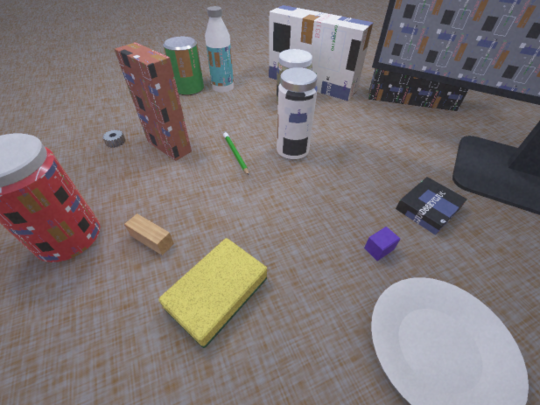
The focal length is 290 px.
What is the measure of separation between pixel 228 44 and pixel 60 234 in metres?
0.520

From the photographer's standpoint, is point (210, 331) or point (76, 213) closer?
point (210, 331)

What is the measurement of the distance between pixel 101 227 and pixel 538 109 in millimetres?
948

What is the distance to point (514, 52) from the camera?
0.411 meters

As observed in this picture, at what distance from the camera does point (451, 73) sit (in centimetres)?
46.5

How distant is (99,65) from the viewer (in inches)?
32.16

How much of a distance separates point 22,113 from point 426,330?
866 mm

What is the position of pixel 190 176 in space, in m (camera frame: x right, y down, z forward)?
(-0.141, -0.046, 0.514)

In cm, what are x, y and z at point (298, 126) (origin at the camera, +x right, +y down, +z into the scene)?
(4.7, -12.7, 48.7)

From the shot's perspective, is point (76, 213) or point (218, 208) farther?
point (218, 208)

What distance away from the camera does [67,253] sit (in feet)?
1.262

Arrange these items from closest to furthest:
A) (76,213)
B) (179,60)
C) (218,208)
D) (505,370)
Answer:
(505,370), (76,213), (218,208), (179,60)

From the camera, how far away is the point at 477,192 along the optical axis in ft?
1.598

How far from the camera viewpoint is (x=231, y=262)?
0.365 metres

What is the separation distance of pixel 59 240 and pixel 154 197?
14.7 centimetres

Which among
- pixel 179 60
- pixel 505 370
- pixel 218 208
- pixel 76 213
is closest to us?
pixel 505 370

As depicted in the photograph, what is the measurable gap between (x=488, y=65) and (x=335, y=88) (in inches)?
12.42

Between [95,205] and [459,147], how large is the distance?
665 mm

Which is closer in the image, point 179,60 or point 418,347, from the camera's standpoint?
point 418,347

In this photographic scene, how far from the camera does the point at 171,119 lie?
1.595 feet

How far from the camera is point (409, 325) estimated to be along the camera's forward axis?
0.340 metres

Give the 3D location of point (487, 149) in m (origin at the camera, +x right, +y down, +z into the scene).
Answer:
(0.417, -0.103, 0.560)

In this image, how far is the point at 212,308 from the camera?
1.068 ft
